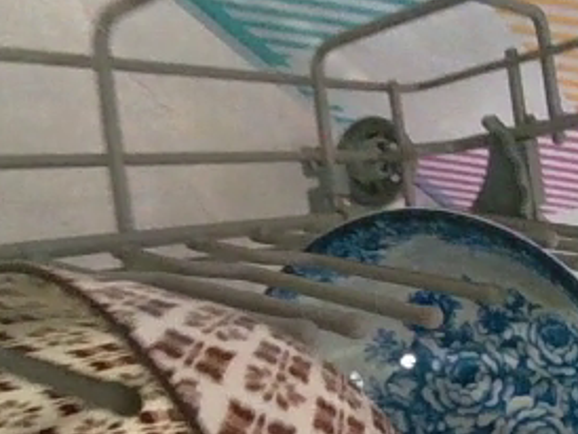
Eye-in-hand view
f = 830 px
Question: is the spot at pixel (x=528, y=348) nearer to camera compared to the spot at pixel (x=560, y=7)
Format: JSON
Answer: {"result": true}

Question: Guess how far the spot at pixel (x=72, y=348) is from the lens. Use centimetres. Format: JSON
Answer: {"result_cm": 13.1}

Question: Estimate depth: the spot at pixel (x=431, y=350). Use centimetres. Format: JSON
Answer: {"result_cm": 23.1}

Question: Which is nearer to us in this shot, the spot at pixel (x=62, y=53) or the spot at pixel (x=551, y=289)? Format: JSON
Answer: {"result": "spot at pixel (x=551, y=289)"}

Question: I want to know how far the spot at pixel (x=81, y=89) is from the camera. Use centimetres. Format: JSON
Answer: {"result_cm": 25.5}

